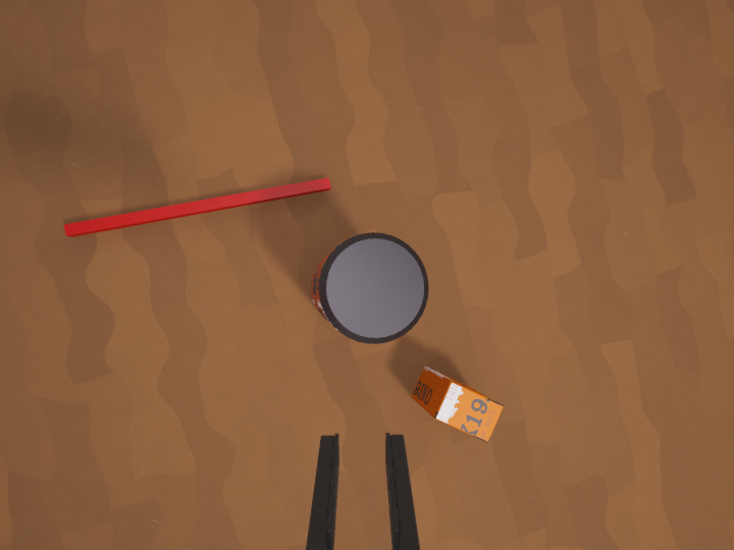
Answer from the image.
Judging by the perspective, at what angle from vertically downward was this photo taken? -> 10 deg
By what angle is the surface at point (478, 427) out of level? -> 0 deg
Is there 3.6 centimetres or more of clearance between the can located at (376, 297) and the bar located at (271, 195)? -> yes
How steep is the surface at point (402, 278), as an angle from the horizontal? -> 0 deg
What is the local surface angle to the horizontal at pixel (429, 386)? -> 90 deg
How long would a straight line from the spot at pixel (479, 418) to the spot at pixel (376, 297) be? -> 13.6 centimetres
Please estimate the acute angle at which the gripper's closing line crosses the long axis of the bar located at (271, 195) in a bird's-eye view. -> 12 deg
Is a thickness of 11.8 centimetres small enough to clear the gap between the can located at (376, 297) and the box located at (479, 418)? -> no
